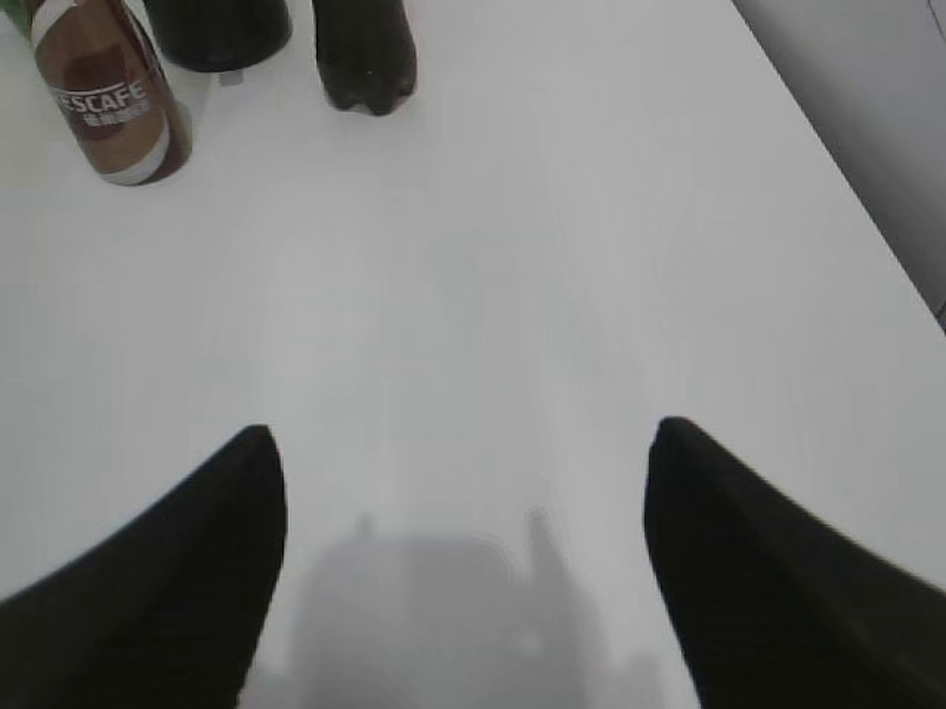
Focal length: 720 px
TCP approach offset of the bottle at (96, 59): 0.25 metres.
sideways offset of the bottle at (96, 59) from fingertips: Left by 0.16 metres.
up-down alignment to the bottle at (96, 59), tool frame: Up by 0.05 metres.
